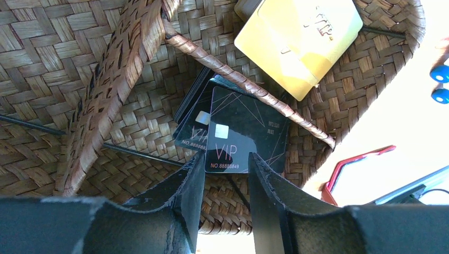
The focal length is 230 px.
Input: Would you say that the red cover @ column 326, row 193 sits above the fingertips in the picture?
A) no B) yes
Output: A)
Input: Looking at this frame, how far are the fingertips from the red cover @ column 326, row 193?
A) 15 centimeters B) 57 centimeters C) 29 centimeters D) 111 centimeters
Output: C)
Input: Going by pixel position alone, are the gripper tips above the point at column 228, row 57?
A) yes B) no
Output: B)
